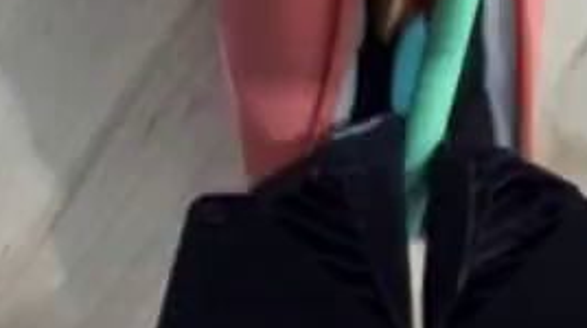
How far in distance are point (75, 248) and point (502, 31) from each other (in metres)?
0.167

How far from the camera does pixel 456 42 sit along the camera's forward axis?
18.7 centimetres

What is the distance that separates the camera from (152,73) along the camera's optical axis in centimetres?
27.7

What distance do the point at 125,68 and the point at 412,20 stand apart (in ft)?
0.318

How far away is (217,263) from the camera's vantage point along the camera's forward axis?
0.150 meters

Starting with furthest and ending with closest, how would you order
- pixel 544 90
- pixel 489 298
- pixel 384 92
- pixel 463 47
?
1. pixel 544 90
2. pixel 384 92
3. pixel 463 47
4. pixel 489 298

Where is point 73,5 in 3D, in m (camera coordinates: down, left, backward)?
(-0.051, 0.069, -0.266)

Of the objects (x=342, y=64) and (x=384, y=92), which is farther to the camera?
(x=384, y=92)

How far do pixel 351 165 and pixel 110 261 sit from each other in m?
0.146

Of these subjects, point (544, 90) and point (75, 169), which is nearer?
point (75, 169)

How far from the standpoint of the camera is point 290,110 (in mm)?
213

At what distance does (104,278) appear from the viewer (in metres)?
0.296

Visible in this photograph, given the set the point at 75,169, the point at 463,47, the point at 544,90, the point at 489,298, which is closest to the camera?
the point at 489,298

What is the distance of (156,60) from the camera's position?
0.904 ft

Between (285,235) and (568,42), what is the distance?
0.191 m

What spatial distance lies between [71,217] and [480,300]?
18.4 centimetres

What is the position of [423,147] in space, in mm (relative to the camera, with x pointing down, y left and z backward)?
(-4, -31, -190)

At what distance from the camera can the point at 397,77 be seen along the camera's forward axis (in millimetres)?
251

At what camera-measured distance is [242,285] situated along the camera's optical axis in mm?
144

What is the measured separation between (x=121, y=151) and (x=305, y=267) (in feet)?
0.496

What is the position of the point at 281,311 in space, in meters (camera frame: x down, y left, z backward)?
(0.025, 0.002, -0.138)

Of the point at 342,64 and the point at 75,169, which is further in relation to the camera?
the point at 75,169

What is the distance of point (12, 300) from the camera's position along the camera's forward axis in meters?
0.292
